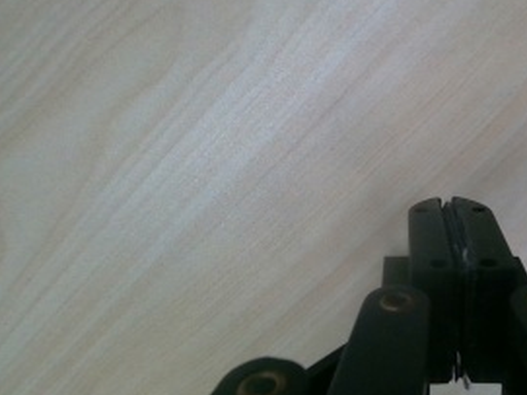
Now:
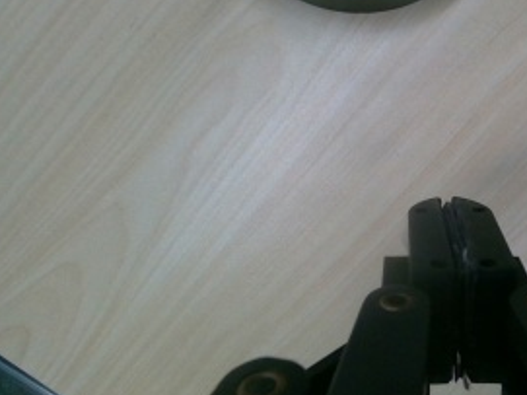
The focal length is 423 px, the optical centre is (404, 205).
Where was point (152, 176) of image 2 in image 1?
[48, 155]
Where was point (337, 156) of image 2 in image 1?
[324, 143]
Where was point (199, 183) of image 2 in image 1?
[120, 170]
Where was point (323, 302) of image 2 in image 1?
[293, 345]
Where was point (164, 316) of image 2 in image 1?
[57, 359]
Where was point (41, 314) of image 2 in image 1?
out of view
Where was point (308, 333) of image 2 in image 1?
hidden
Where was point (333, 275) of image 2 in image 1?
[309, 308]
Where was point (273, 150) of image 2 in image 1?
[232, 129]
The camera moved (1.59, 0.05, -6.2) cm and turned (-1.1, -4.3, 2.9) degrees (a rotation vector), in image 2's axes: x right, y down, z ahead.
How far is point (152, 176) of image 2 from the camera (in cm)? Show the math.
Match in image 1: (48, 155)
Lens distortion: small
With the camera's turn undone = (48, 155) rotated by (1.1, 4.3, -2.9) degrees = (96, 166)
Shift in x = 96 - 152 = -56 px
Pixels from centre = 96 - 404 = -308 px
Depth = (focal length · move right - pixels from centre · move ahead) / shift = (423 · 1.59 - (-308) · (-6.2)) / (-56) = (672.57 - 1909.6) / (-56) = -1237.03 / (-56) = 22.1 cm
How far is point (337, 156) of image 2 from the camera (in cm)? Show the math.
Match in image 1: (324, 143)
Lens distortion: small
With the camera's turn undone = (324, 143) rotated by (1.1, 4.3, -2.9) degrees = (353, 139)
Shift in y = 139 - 156 = -17 px
Pixels from centre = 139 - 205 = -66 px
Depth = (focal length · move down - pixels from centre · move ahead) / shift = (423 · 0.05 - (-66) · (-6.2)) / (-17) = (21.15 - 409.2) / (-17) = -388.05 / (-17) = 22.8 cm
